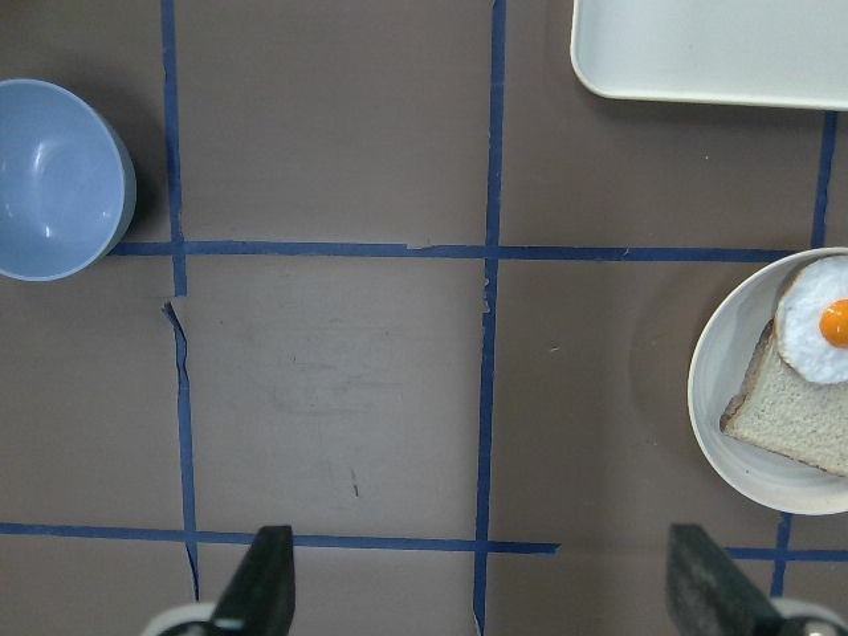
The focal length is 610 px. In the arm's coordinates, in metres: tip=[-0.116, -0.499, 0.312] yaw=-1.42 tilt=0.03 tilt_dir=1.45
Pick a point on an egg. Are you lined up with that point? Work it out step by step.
Egg: at (811, 317)
Spot straight below the gripper: (459, 351)
Gap right in the picture ≈ 0.251 m
Gap up in the picture ≈ 0.026 m
Picture right, in the arm's axes = (cos(yaw), sin(yaw)) = (cos(-1.42), sin(-1.42)) = (0.150, -0.989)
Picture up, in the arm's axes = (-sin(yaw), cos(yaw)) = (0.989, 0.150)
Move = gap right * picture right + gap up * picture up = 0.251 * (0.150, -0.989) + 0.026 * (0.989, 0.150) = (0.063, -0.244) m
Goal = tip + move = (-0.116, -0.499) + (0.063, -0.244) = (-0.053, -0.743) m
Distance to move = sqrt(0.063^2 + (-0.244)^2) = 0.252 m
Lined up (within 0.02 m)? 0.252 >= 0.02, so no
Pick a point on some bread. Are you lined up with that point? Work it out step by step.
Bread: at (790, 416)
Spot straight below the gripper: (459, 351)
Gap right in the picture ≈ 0.245 m
Gap up in the picture ≈ -0.050 m
Picture right, in the arm's axes = (cos(yaw), sin(yaw)) = (cos(-1.42), sin(-1.42)) = (0.150, -0.989)
Picture up, in the arm's axes = (-sin(yaw), cos(yaw)) = (0.989, 0.150)
Move = gap right * picture right + gap up * picture up = 0.245 * (0.150, -0.989) + (-0.050) * (0.989, 0.150) = (-0.013, -0.250) m
Goal = tip + move = (-0.116, -0.499) + (-0.013, -0.250) = (-0.129, -0.749) m
Distance to move = sqrt((-0.013)^2 + (-0.250)^2) = 0.250 m
Lined up (within 0.02 m)? 0.250 >= 0.02, so no
